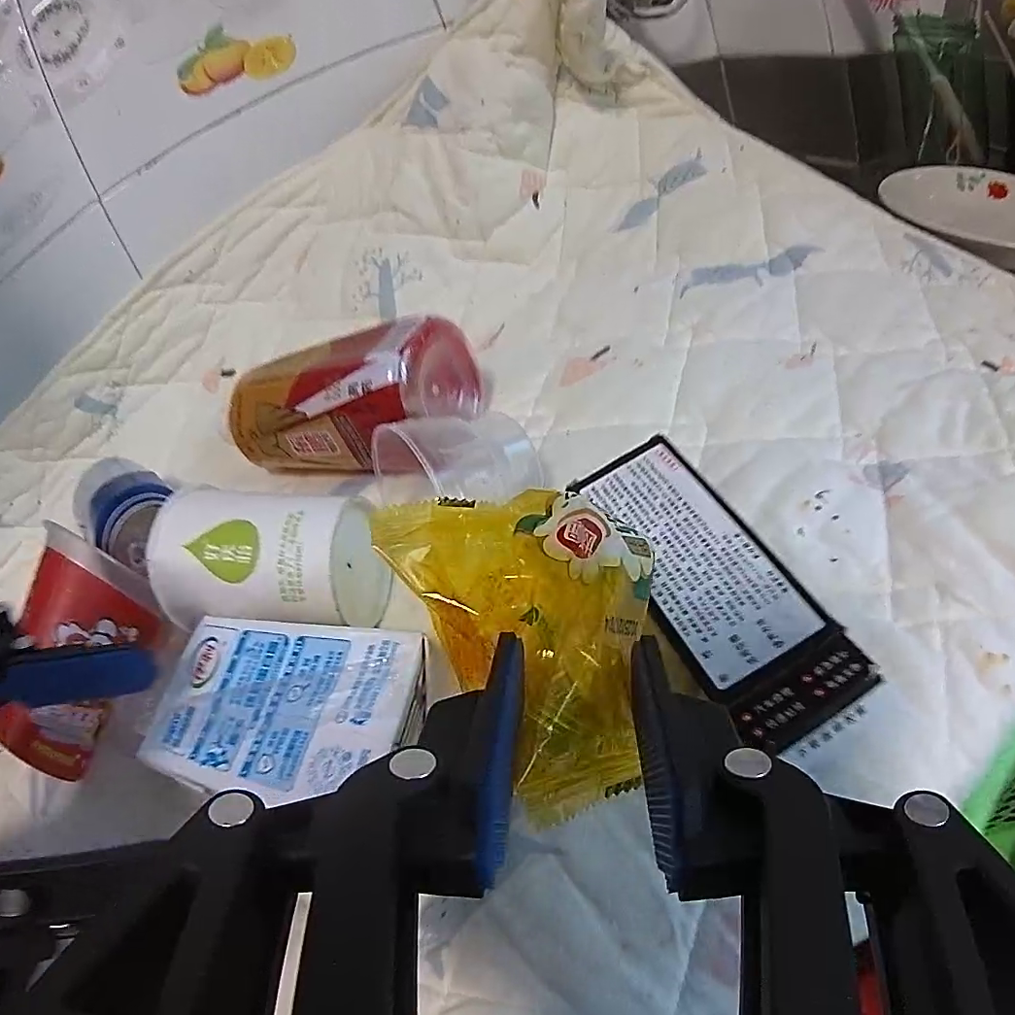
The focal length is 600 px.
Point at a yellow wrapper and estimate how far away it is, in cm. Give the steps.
Position in the image: (543, 567)
Edges: (457, 676), (651, 565)
Span in the image = sqrt((651 - 457)^2 + (676 - 565)^2) = 224 px
Physical span ≈ 5.2 cm
Distance from the camera = focal length * physical span / span in the image = 600 * 5.2 / 224 = 13.9 cm
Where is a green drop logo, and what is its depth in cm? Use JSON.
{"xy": [230, 549], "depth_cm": 19.4}
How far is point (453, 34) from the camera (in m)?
0.34
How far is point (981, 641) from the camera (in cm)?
15.3
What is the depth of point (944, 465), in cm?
20.1
